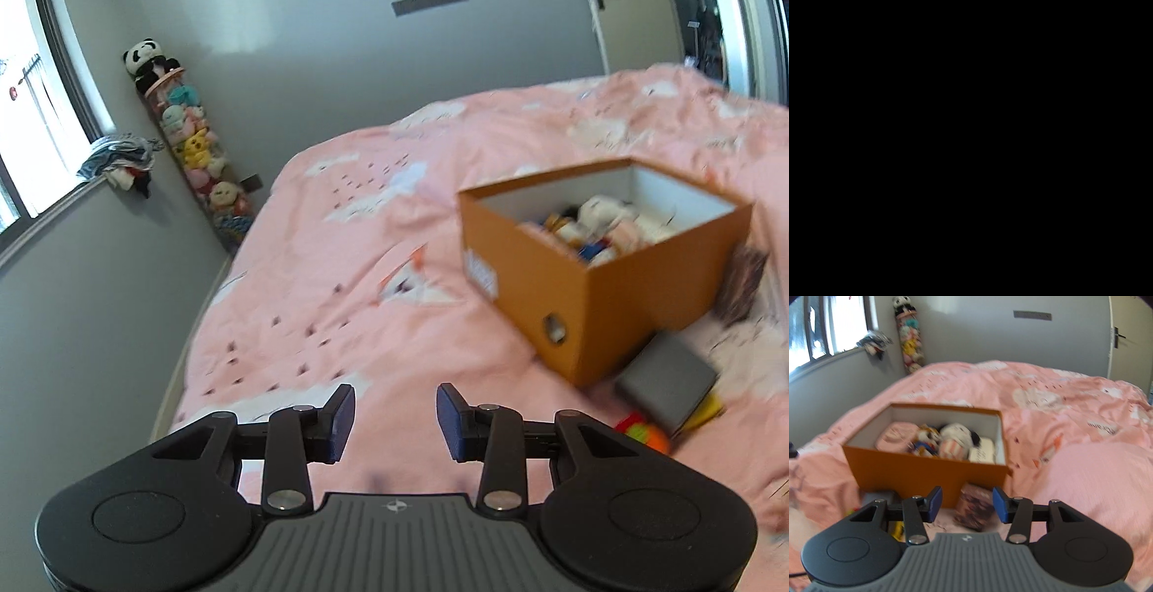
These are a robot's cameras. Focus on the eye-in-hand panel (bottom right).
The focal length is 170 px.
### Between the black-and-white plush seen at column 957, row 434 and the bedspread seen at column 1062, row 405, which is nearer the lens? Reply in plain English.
The black-and-white plush is nearer.

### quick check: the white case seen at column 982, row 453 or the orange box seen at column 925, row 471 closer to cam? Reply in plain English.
The orange box, I think.

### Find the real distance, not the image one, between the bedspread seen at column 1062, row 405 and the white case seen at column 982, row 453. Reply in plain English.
Around 392 millimeters.

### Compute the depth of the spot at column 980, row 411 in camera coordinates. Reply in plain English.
Close to 408 millimeters.

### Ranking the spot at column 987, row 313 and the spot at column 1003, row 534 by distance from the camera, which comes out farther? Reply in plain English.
Farther: the spot at column 987, row 313

